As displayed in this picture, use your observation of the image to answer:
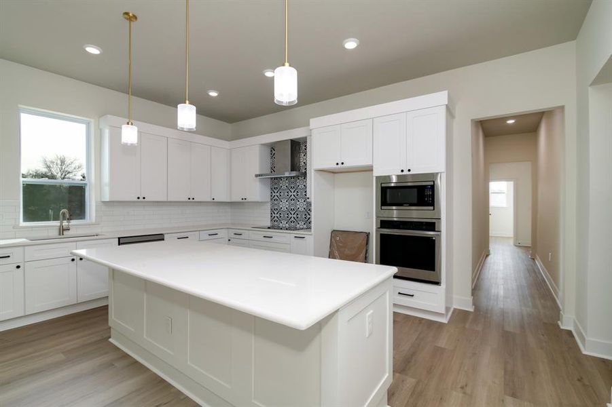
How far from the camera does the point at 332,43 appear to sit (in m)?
2.87

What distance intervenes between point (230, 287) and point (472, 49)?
3359mm

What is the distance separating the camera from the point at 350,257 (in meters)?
4.05

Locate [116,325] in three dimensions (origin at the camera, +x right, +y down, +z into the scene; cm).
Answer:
(-170, 110, 255)

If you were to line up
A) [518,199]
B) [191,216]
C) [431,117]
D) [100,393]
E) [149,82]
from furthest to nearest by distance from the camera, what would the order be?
[518,199] > [191,216] > [149,82] > [431,117] > [100,393]

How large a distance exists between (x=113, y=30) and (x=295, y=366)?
326 cm

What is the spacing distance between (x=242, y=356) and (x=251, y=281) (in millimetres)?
447

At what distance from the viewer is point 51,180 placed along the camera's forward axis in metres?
3.62

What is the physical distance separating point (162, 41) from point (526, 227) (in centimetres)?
993

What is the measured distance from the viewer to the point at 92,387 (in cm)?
203

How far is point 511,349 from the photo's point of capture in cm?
253

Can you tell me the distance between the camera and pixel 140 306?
88.9 inches

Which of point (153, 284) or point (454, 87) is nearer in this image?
point (153, 284)

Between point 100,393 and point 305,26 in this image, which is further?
point 305,26

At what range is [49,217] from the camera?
3594 millimetres

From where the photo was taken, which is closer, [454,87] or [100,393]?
[100,393]

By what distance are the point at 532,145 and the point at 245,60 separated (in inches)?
276

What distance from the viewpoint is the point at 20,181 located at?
10.9ft

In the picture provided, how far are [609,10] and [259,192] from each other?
434 cm

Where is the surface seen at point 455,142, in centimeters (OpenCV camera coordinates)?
(183, -74, 348)

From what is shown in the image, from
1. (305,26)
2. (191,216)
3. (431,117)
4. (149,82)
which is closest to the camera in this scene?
(305,26)

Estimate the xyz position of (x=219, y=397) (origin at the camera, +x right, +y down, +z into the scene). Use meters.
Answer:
(-0.53, 1.19, 1.75)

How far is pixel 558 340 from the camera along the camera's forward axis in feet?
8.75
